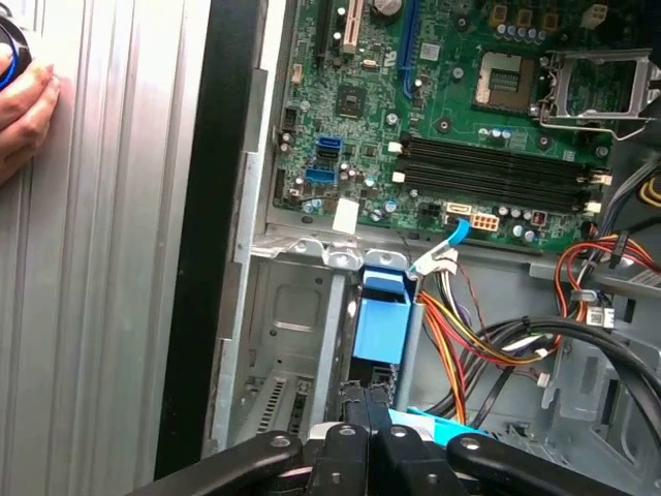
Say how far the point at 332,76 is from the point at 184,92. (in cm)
Somewhere around 12.2 cm.

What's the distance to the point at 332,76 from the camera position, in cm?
The depth is 30.7 cm.

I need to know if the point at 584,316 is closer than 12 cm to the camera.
No

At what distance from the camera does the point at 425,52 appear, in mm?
I'd say 304 mm.

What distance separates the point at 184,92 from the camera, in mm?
Approximately 330 mm.

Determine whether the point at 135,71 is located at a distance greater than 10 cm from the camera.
Yes

